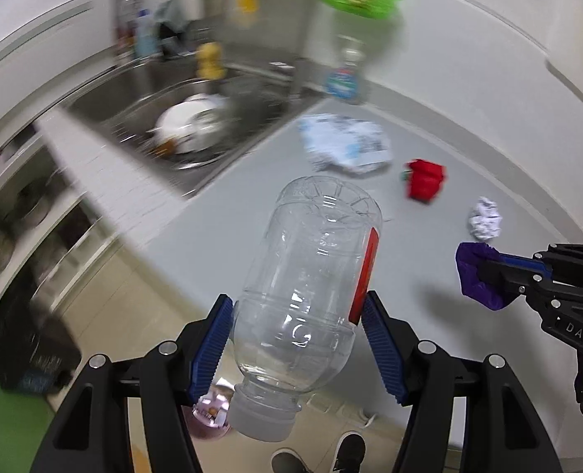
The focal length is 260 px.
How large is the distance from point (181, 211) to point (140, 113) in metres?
0.37

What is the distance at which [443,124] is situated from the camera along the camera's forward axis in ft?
1.46

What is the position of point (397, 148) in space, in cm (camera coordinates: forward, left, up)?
(42.3, -19.5, 16.4)

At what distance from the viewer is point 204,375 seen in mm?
74

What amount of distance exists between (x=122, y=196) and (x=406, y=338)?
0.36 meters

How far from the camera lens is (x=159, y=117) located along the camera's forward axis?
518mm

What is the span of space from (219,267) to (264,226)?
7.2cm

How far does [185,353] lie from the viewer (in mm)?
74

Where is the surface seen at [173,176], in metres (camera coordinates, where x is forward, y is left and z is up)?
(0.322, 0.164, 0.084)

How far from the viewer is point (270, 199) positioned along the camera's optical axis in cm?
31.8

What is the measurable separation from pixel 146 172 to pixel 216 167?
0.11 m

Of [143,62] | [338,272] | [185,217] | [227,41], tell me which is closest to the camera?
[338,272]

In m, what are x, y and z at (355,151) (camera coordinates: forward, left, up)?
(0.327, -0.087, 0.116)

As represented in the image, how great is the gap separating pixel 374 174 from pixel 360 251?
0.969 ft

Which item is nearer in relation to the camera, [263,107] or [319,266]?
[319,266]

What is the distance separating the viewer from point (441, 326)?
0.24m

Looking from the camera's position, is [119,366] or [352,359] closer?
[119,366]

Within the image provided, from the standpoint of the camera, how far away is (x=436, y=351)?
7.0 cm

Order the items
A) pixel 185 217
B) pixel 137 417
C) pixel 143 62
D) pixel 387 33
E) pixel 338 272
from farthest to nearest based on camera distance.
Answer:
pixel 137 417
pixel 143 62
pixel 387 33
pixel 185 217
pixel 338 272

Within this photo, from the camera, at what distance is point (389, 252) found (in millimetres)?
291

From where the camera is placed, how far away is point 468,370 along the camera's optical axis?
0.210 ft

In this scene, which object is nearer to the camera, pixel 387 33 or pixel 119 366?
pixel 119 366

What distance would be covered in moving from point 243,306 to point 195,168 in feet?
0.95
